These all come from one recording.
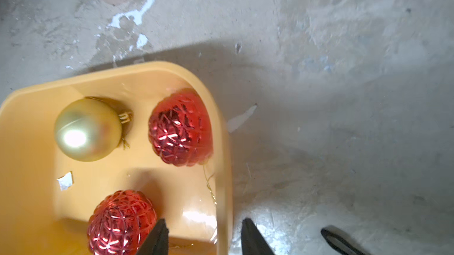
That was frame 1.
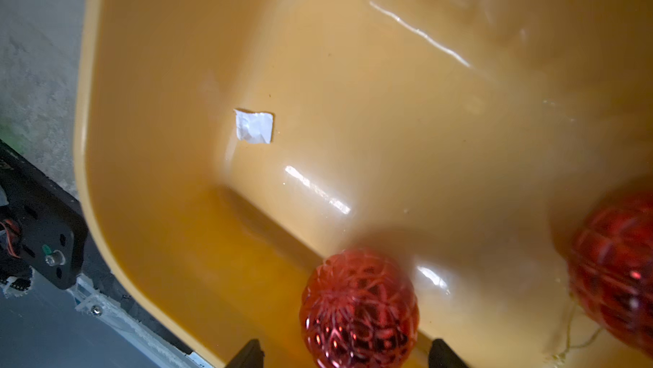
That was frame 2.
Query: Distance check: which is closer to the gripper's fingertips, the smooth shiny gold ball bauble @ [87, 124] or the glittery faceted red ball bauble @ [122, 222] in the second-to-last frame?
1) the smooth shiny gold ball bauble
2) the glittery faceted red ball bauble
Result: 2)
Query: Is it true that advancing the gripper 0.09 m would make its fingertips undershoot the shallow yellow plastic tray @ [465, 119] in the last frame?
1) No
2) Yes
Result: 1)
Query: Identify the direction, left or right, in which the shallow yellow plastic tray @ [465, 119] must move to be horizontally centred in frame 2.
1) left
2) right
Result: 1)
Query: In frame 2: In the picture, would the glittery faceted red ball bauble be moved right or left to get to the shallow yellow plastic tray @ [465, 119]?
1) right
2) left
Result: 1)
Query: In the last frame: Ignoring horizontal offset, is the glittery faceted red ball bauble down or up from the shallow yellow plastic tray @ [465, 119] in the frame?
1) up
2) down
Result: 2)
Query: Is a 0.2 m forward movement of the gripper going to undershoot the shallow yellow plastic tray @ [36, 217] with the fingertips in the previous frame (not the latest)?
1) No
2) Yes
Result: 1)
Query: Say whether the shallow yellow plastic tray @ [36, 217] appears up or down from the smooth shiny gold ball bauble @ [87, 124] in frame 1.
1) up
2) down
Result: 2)
